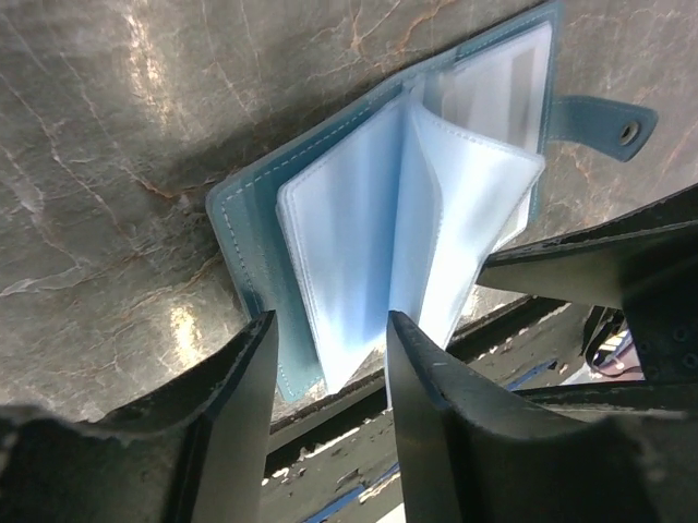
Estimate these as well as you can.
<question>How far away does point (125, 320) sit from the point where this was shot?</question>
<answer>About 13.2 cm.</answer>
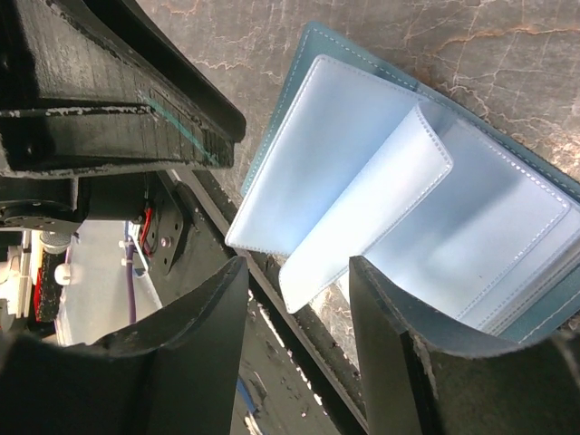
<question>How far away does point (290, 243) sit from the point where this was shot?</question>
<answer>About 17.1 cm.</answer>
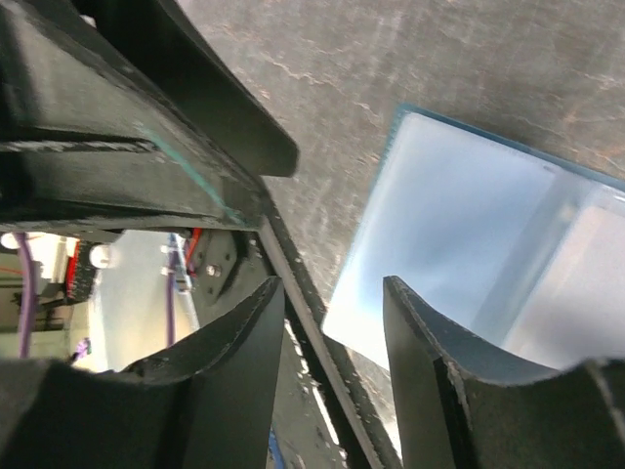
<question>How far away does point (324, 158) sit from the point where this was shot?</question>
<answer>About 25.3 cm.</answer>
